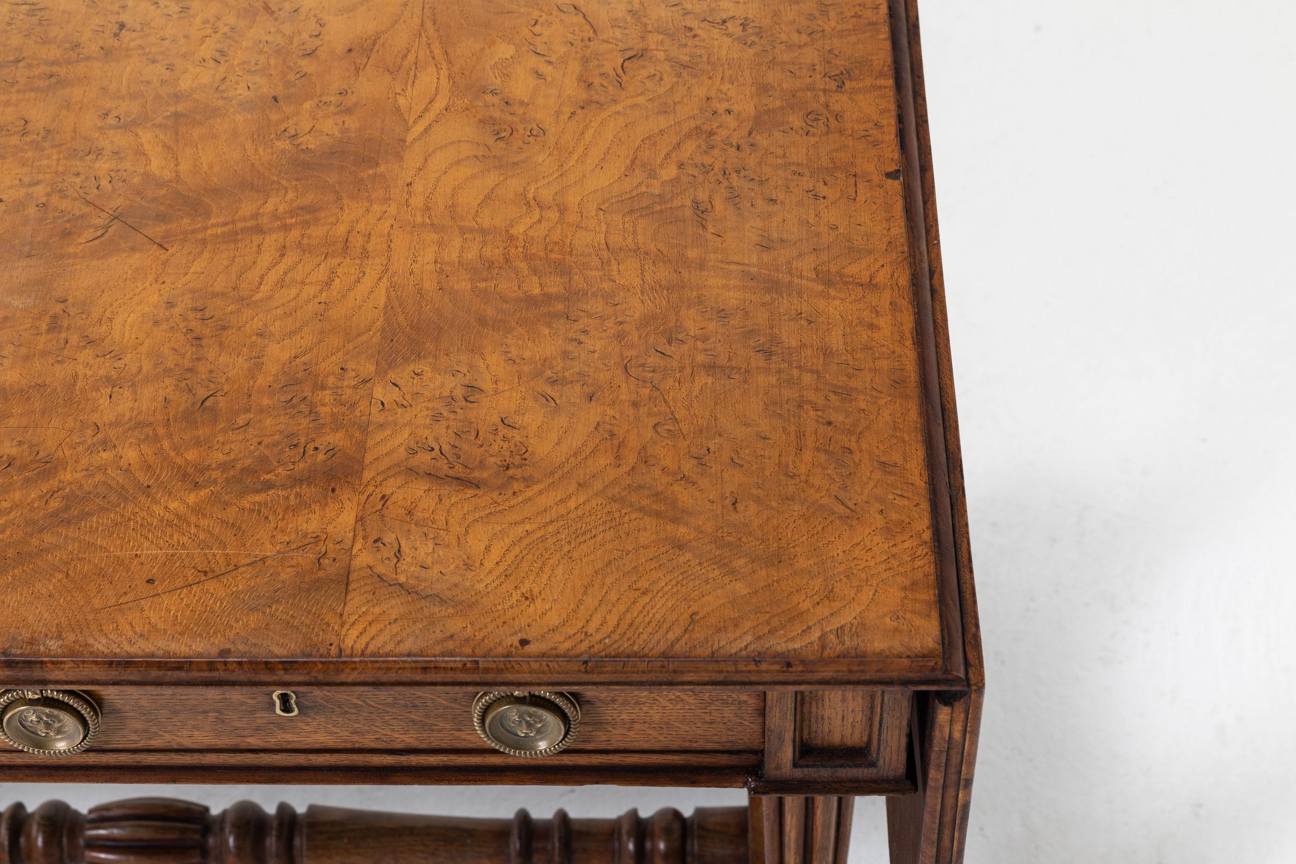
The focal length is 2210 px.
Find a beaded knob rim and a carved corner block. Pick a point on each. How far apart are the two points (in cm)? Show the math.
Beaded knob rim: at (542, 694), depth: about 94.2 cm
Carved corner block: at (836, 742), depth: about 98.2 cm
Gap across the image: about 13.2 cm
Depth gap = 98.2 - 94.2 = 4.0 cm
Total distance = sqrt(gap across the image^2 + depth gap^2) = sqrt(13.2^2 + 4.0^2) = 13.8 cm
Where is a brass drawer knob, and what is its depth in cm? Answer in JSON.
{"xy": [526, 720], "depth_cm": 95.7}
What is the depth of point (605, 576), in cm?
93.1
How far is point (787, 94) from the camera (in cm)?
113.8
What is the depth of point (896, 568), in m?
0.929
